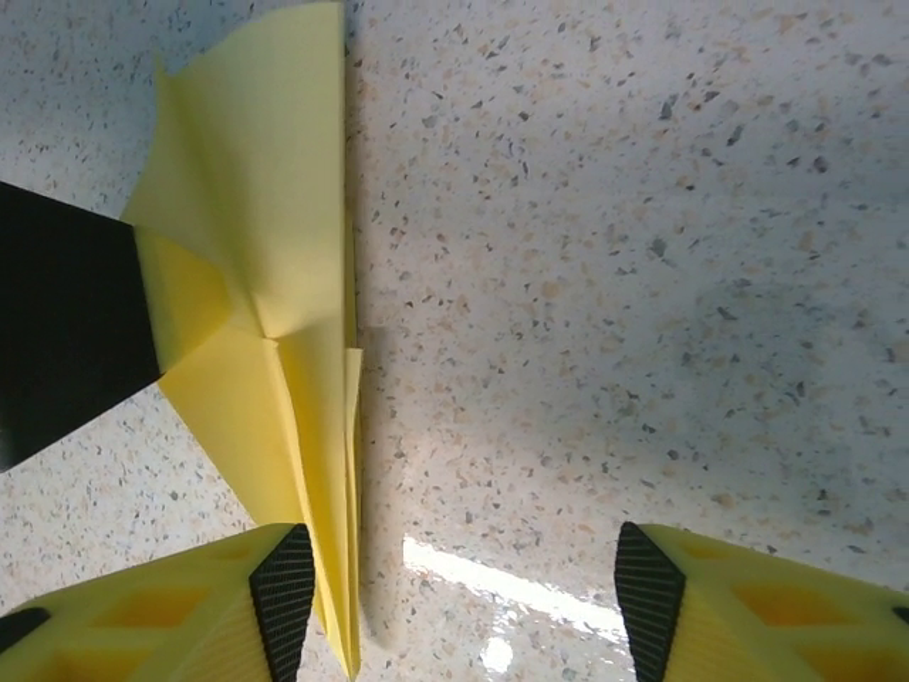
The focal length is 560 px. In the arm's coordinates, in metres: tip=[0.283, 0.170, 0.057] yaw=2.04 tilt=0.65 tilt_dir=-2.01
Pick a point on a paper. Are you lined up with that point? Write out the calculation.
Paper: at (242, 185)
Spot straight below the gripper: (550, 492)
Error right in the image: about -0.100 m
Error up in the image: about 0.092 m
Image right, in the arm's axes = (cos(yaw), sin(yaw)) = (cos(2.04), sin(2.04)) = (-0.452, 0.892)
Image up, in the arm's axes = (-sin(yaw), cos(yaw)) = (-0.892, -0.452)
Move = error right * image right + error up * image up = -0.100 * (-0.452, 0.892) + 0.092 * (-0.892, -0.452) = (-0.037, -0.131) m
Target = tip + move = (0.283, 0.170) + (-0.037, -0.131) = (0.246, 0.039) m
Length of the move = sqrt((-0.037)^2 + (-0.131)^2) = 0.136 m
Lined up (within 0.02 m)? 0.136 >= 0.02, so no
